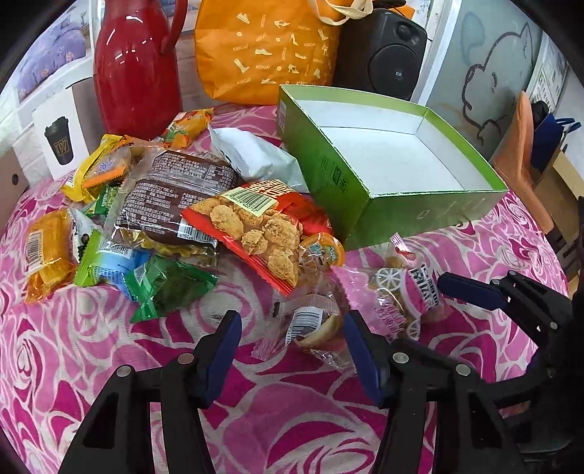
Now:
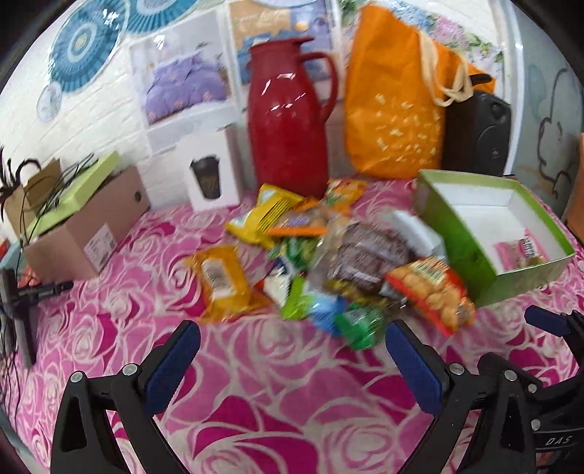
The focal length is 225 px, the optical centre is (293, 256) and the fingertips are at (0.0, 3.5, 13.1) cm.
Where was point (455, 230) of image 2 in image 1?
[316, 149]
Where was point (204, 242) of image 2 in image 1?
[49, 211]
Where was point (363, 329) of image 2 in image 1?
[147, 291]
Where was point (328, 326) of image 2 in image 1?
[125, 289]
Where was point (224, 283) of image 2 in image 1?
[38, 254]
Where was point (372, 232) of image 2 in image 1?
[181, 159]
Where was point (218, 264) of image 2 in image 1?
[39, 234]
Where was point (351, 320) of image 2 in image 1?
[137, 279]
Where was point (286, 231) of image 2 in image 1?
[95, 180]
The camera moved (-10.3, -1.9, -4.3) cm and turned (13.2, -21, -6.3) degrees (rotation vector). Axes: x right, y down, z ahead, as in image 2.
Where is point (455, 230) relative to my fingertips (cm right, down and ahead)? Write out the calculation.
In image 1: (316, 149)
Lens distortion: too large to triangulate
Estimated depth ≈ 21.8 cm
Right of the camera ≈ 19.5 cm
Down from the camera ≈ -3.1 cm
Offset = (right, down, depth) - fingertips = (19.5, -3.1, 21.8) - (0.0, 3.5, 13.1) = (19.5, -6.6, 8.7) cm
Between the fingers? no
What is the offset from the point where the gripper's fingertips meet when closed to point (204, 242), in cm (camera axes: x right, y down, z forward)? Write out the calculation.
In image 1: (49, 211)
Lens distortion: too large to triangulate
Estimated depth ≈ 30.8 cm
Right of the camera ≈ -12.8 cm
Down from the camera ≈ -2.0 cm
Offset = (right, down, depth) - fingertips = (-12.8, -2.0, 30.8) - (0.0, 3.5, 13.1) = (-12.8, -5.5, 17.7) cm
Between the fingers? no
